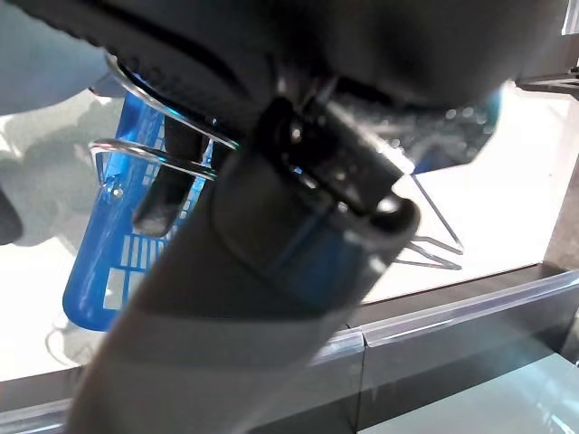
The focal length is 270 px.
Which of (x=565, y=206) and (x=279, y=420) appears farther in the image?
(x=565, y=206)

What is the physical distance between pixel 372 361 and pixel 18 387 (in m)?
0.743

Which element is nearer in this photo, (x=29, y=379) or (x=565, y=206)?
(x=29, y=379)

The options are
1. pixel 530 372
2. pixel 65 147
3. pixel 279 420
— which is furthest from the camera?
pixel 530 372

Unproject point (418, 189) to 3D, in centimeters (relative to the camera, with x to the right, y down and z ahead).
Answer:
(32.9, -11.1, 70.1)

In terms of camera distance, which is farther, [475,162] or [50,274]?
[475,162]

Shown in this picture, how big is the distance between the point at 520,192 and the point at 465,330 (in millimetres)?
462

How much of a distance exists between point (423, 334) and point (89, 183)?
30.81 inches

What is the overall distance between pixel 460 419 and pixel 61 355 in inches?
39.46

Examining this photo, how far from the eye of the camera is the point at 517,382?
85.6cm

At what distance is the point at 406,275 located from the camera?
799 millimetres

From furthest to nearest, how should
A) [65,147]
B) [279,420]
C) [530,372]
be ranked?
[530,372], [279,420], [65,147]

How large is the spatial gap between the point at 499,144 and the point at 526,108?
11.7 centimetres

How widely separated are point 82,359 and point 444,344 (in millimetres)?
857

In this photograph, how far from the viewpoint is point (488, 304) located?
74.7 centimetres

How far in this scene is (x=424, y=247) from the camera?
0.781 m

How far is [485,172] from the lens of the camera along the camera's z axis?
0.752 meters

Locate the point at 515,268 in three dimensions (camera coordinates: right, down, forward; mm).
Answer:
(789, 128, 954)

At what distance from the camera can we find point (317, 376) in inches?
24.08

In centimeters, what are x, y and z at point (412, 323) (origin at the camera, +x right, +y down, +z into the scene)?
(30.6, 22.8, 68.7)

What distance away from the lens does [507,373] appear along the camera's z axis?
2.915ft

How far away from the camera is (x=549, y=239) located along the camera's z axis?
3.159 ft

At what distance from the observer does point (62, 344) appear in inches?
21.90
